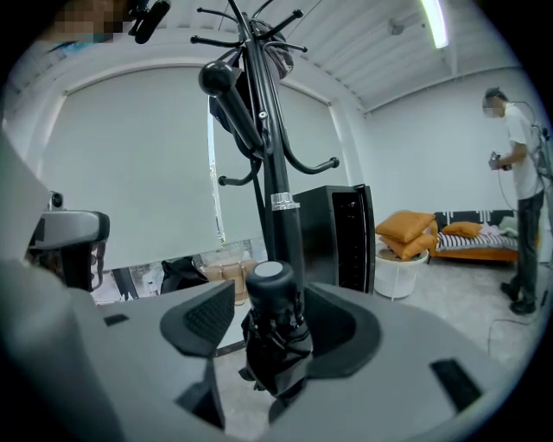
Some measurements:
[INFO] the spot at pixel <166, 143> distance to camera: 699 mm
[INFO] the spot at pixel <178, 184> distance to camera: 763 mm
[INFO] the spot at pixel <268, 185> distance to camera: 160 mm
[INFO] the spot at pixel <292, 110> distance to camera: 1254 mm
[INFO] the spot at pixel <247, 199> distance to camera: 1001 mm
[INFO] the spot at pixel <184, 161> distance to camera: 774 mm
